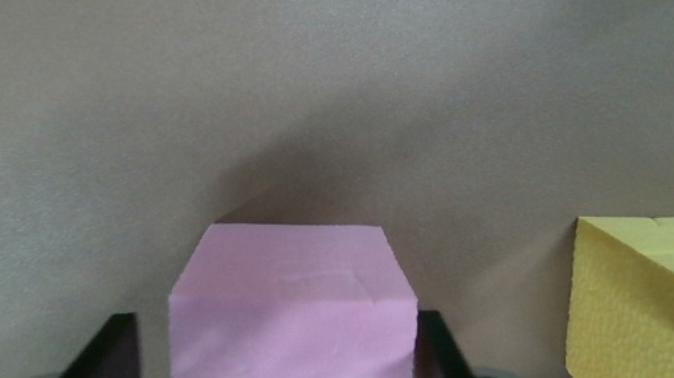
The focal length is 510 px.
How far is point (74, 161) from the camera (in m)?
0.18
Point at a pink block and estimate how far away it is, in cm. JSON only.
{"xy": [294, 317], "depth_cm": 13.0}
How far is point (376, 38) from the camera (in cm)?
17.6
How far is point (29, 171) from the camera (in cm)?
18.0
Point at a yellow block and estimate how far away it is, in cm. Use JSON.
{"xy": [649, 307], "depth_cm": 15.1}
